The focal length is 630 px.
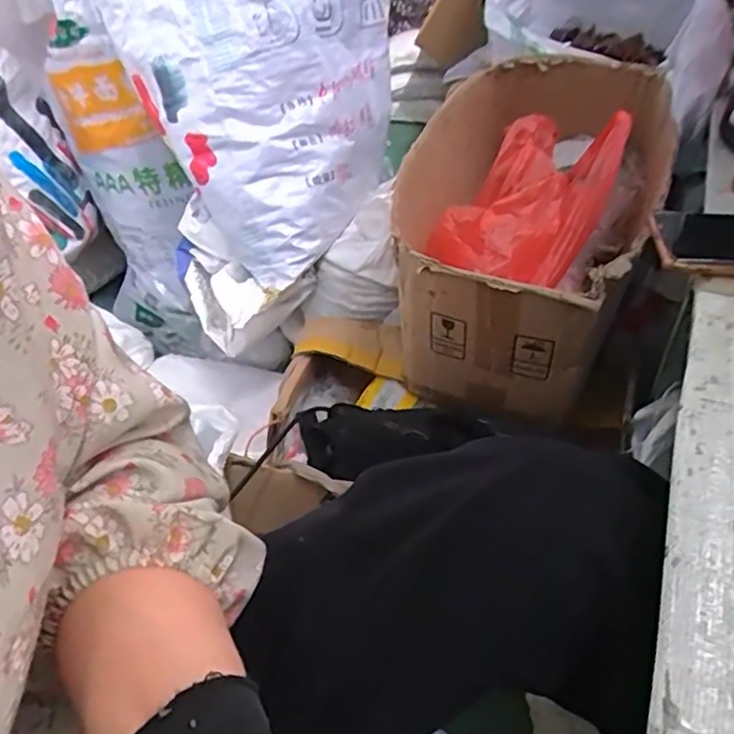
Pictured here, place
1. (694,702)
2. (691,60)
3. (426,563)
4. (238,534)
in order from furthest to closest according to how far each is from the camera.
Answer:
(691,60) > (426,563) > (238,534) > (694,702)

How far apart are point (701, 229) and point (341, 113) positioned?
0.546m

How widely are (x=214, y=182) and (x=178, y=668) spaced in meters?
0.756

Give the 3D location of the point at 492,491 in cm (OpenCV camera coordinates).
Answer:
(6.4, 6.4, 32.3)

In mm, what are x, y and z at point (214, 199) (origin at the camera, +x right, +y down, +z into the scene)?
(-213, -235, 890)

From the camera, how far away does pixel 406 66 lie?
6.912ft

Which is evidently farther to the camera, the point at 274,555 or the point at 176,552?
the point at 274,555

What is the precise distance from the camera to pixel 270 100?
847 mm

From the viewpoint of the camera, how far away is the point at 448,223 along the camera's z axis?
70.0cm

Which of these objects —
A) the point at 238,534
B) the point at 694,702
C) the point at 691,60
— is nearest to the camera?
the point at 694,702

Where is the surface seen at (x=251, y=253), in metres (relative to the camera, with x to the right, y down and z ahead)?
(-0.168, -0.165, 0.923)

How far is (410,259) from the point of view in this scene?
2.102ft

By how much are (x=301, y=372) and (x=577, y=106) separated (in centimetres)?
53.8

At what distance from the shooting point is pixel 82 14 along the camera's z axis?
881 millimetres

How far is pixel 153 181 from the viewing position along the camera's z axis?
40.12 inches

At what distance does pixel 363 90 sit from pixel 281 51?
0.510 feet

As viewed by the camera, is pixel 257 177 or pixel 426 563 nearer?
pixel 426 563

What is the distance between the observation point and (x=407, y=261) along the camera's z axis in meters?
0.648

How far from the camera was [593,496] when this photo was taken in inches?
12.66

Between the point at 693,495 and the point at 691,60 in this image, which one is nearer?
the point at 693,495

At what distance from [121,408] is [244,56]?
0.675 metres

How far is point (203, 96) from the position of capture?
83.7 centimetres

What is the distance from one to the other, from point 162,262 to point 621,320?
0.775 metres
